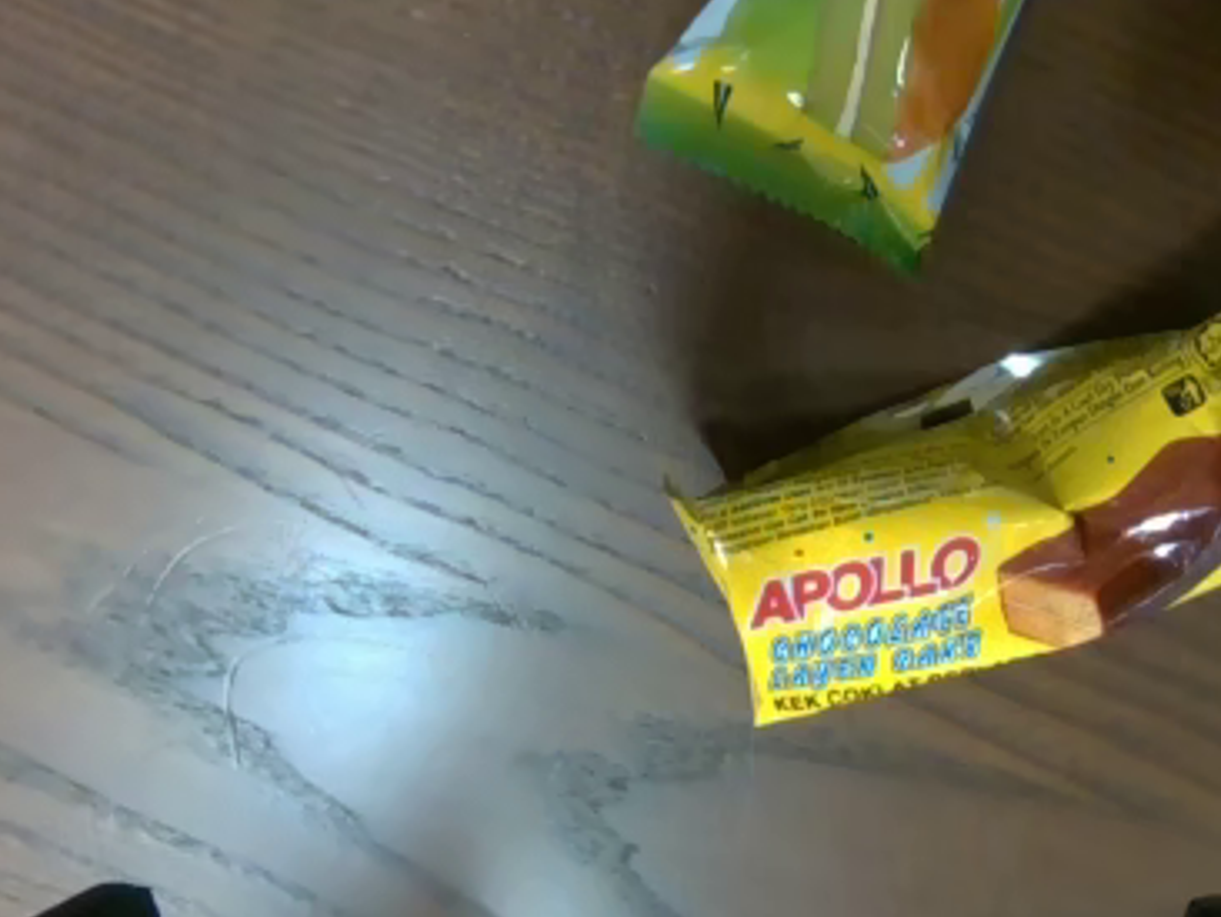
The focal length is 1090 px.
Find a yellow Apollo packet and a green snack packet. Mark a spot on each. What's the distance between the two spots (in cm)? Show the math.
Yellow Apollo packet: at (1015, 545), depth ≈ 18.0 cm
Green snack packet: at (849, 68), depth ≈ 16.2 cm
Gap in the image plane ≈ 7.8 cm
Depth gap = 18.0 − 16.2 = 1.8 cm
Distance = √(gap in the image plane² + depth gap²) = √(7.8² + 1.8²) = 8.0 cm
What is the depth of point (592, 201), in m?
0.191
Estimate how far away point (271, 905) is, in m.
0.232
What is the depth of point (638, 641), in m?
0.212
